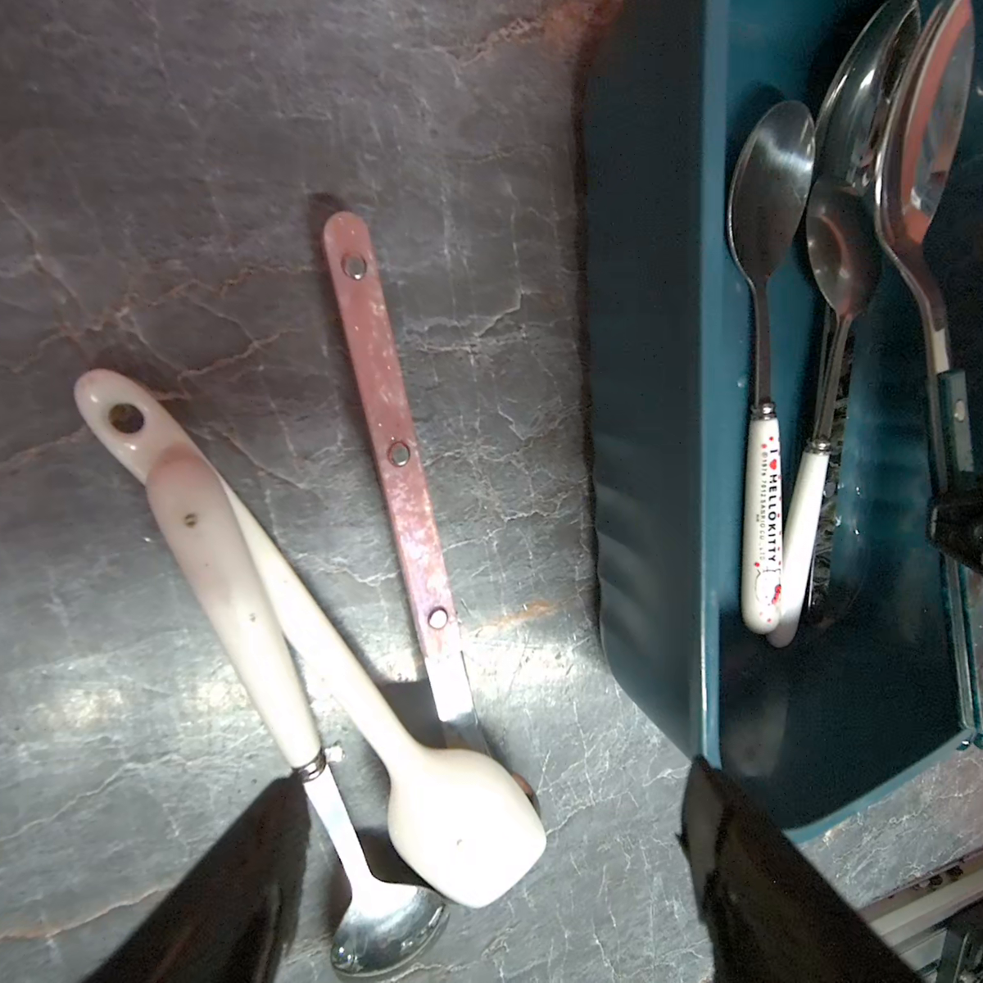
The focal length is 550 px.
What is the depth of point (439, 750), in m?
0.159
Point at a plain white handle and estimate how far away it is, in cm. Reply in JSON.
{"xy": [803, 517], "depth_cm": 21.8}
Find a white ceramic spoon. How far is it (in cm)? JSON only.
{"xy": [464, 824], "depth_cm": 15.8}
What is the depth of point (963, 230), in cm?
20.2
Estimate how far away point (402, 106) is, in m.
0.144
